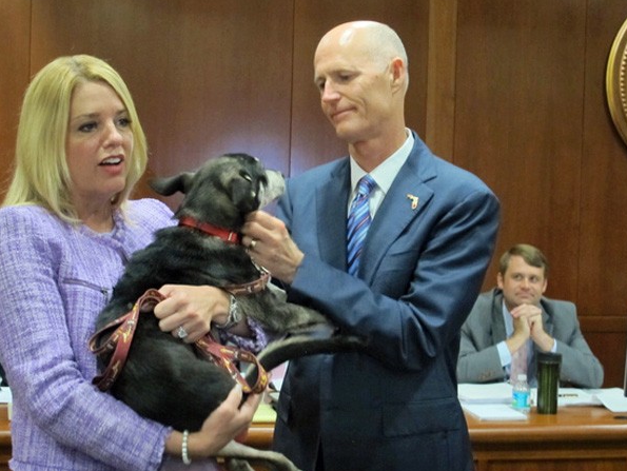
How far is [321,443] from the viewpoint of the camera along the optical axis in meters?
2.02

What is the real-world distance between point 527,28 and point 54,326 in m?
4.61

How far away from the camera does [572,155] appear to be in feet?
18.7

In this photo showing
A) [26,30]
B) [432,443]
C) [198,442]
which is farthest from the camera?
[26,30]

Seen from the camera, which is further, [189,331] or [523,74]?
[523,74]

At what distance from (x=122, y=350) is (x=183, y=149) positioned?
3.76 meters

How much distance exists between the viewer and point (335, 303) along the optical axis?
6.01ft

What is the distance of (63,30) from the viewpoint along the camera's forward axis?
16.9ft

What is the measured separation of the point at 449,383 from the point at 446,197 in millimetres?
426

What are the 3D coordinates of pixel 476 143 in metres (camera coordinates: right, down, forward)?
(1.02, -0.58, 5.58)

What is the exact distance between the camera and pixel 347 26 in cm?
208

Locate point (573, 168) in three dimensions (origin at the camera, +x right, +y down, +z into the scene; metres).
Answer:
(1.66, -0.43, 5.69)

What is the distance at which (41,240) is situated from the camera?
1667mm

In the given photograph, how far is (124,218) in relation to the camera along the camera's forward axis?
193 centimetres

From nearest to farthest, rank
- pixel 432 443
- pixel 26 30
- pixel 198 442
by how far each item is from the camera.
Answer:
1. pixel 198 442
2. pixel 432 443
3. pixel 26 30

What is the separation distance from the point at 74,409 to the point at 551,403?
7.59 ft

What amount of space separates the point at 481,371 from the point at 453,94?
6.80 feet

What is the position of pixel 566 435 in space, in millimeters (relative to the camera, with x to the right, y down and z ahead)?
(913, 723, 3215)

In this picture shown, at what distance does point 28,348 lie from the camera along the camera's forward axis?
1605 millimetres

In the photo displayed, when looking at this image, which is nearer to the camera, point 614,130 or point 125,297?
point 125,297

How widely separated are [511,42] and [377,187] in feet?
12.5

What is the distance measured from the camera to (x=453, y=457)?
2019mm
